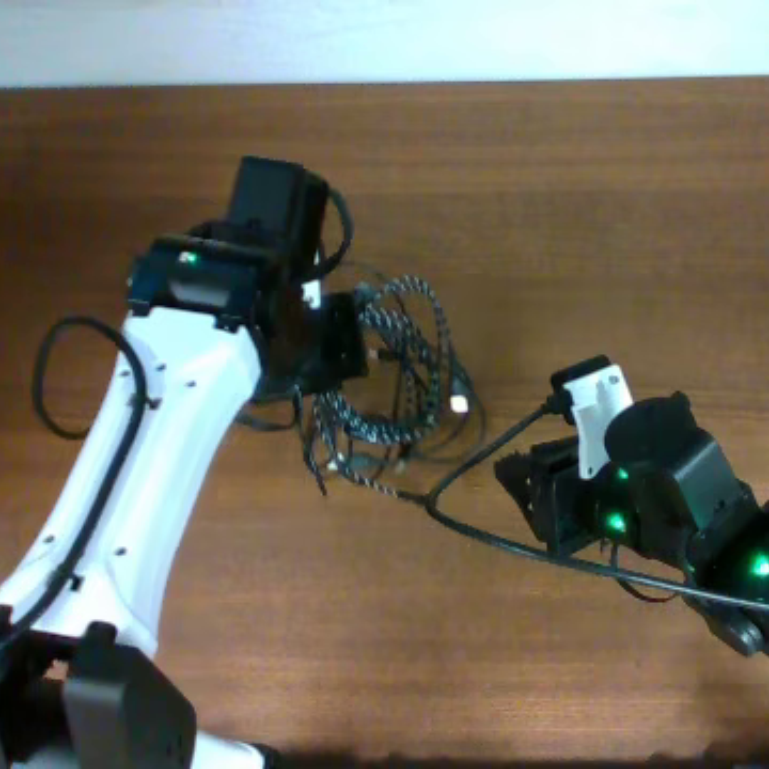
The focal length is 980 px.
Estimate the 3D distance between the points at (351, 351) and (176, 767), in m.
0.317
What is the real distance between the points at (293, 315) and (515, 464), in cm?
23.0
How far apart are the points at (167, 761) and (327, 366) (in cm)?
31.1
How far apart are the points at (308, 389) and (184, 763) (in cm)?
29.8
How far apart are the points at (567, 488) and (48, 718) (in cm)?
34.8
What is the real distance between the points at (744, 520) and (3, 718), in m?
0.414
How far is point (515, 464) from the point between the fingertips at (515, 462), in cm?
4.4
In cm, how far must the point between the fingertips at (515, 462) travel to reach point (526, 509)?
5.7
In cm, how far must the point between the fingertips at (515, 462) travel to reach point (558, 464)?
8.7
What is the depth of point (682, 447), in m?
0.561
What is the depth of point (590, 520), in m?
0.678
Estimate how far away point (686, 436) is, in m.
0.566
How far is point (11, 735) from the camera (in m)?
0.451
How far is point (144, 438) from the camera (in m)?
0.471
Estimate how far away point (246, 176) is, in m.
0.598
